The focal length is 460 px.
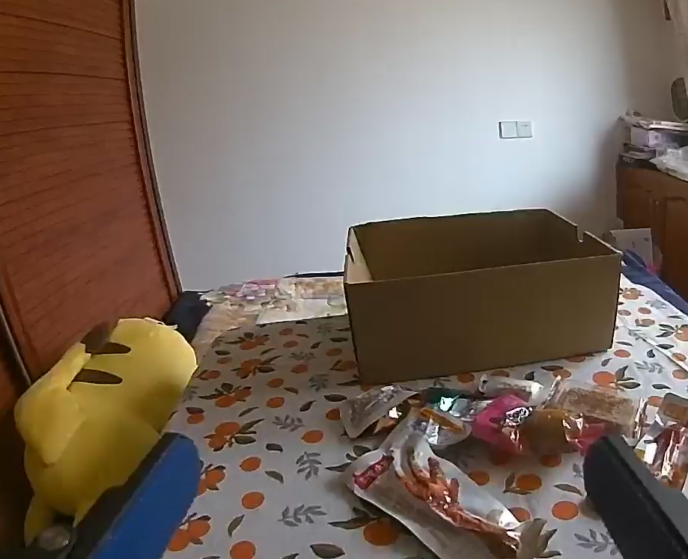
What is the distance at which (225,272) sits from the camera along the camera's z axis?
2432mm

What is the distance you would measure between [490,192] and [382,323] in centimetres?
196.7

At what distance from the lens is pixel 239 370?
0.577 meters

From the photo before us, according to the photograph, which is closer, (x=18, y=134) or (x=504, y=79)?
(x=18, y=134)

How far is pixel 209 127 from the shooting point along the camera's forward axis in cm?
217.2

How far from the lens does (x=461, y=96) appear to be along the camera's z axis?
82.05 inches

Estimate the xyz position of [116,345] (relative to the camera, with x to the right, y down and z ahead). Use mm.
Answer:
(-400, 108, 728)

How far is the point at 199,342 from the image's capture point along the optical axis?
1133 millimetres

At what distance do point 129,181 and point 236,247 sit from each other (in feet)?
3.999

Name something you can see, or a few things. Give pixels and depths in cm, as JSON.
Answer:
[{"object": "plush", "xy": [98, 409], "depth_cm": 61.6}, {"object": "open box", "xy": [476, 289], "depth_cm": 45.3}, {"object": "counter", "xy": [278, 484], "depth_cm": 37.2}, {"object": "snacks", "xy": [524, 433], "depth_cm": 35.1}, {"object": "long packet", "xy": [450, 506], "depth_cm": 30.1}]

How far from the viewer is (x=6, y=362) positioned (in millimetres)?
655

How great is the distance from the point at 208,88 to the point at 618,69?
213.8 cm

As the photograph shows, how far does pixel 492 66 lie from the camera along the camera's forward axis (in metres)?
2.020

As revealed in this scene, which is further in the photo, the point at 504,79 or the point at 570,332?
the point at 504,79

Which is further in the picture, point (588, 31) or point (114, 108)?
point (588, 31)

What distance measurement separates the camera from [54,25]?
770 millimetres

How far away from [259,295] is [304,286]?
0.161 meters

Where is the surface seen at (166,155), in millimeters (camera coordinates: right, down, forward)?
(-933, -650, 2220)
